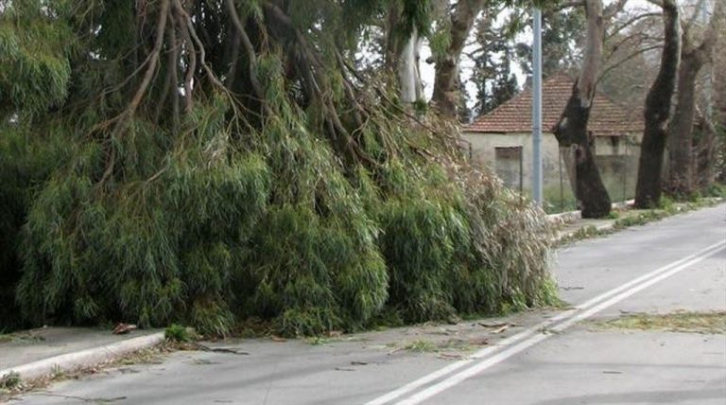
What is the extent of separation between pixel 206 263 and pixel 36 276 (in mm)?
1963

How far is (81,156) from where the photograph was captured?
42.3 ft

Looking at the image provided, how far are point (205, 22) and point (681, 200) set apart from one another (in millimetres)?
35423

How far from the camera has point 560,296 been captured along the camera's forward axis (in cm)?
1644

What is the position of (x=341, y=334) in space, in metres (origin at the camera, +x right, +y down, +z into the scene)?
(-0.24, 1.47, 12.90)

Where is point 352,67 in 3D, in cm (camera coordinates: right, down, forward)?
(-14, -179, 1543)

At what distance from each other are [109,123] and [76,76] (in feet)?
3.06

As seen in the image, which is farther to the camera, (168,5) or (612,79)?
(612,79)

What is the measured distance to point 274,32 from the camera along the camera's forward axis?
48.0 ft

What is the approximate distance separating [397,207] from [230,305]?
2.25m

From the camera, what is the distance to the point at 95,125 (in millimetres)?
13305

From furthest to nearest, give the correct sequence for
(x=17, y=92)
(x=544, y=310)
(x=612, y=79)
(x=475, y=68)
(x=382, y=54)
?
(x=475, y=68) > (x=612, y=79) > (x=382, y=54) > (x=544, y=310) > (x=17, y=92)

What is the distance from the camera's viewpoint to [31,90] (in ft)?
41.3

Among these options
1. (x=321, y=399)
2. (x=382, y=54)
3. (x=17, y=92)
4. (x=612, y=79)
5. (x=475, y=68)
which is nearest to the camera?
(x=321, y=399)

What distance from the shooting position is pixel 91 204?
12.5 metres

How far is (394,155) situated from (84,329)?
4367mm

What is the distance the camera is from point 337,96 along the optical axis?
14.7m

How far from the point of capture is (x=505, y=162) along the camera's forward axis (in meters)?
46.4

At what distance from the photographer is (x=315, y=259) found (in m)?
12.7

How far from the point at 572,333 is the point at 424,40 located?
689cm

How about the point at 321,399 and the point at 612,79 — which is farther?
the point at 612,79

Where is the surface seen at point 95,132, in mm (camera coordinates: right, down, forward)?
(-3077, -800, 13375)

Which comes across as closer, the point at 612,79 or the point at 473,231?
the point at 473,231
